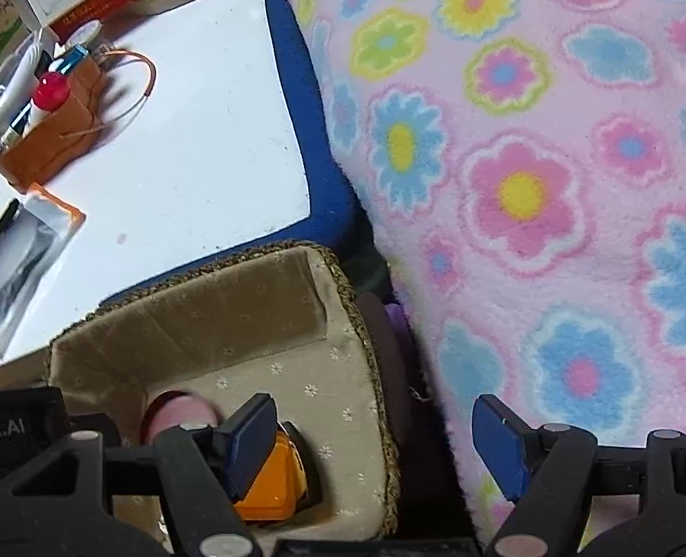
What's the straight distance from the blanket located at (635, 174) over to the point at (317, 182), in mm?
224 mm
Give me the range from the camera to the point at (286, 223). I need it in mm.
354 mm
Depth-wise, how much farther is the counter located at (203, 140) than the blanket located at (635, 174), in mm?
240 mm
Determine whether the point at (574, 223) is located at a distance greater than 400 mm from the camera.
nope
Estimate how far from the lens the point at (317, 182) is. I need it in mm.
358 mm
Tell me the depth offset from the point at (604, 219) to the point at (289, 300). I need it in mm.
143 mm
For the log: distance between the counter located at (203, 140) and the point at (484, 527), in mm?
376 mm
